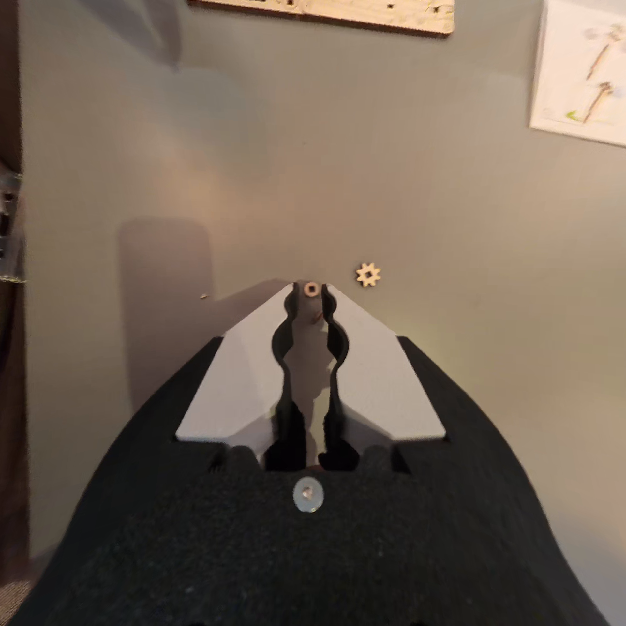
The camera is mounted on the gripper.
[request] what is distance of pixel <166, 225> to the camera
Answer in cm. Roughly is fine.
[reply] 16 cm
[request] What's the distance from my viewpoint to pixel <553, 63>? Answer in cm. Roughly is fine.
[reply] 18 cm
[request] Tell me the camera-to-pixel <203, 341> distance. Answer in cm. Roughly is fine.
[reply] 16 cm
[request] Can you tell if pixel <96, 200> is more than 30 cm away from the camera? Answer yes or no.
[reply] no
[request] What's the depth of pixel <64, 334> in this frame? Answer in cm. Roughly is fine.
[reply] 15 cm
